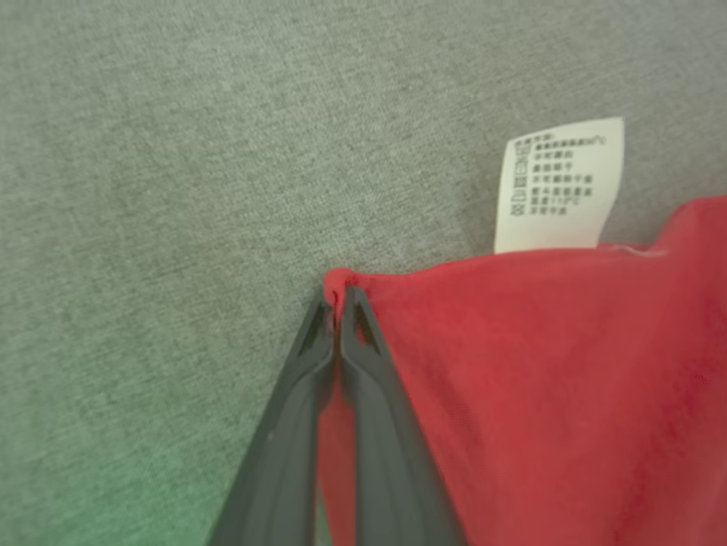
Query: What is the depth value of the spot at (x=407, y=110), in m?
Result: 0.11 m
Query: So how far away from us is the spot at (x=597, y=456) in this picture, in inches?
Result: 4 in
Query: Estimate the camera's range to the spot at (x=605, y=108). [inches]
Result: 5 in
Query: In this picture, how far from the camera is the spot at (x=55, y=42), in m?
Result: 0.09 m
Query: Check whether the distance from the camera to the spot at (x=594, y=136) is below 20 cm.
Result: yep
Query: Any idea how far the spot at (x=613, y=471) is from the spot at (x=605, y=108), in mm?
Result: 111 mm
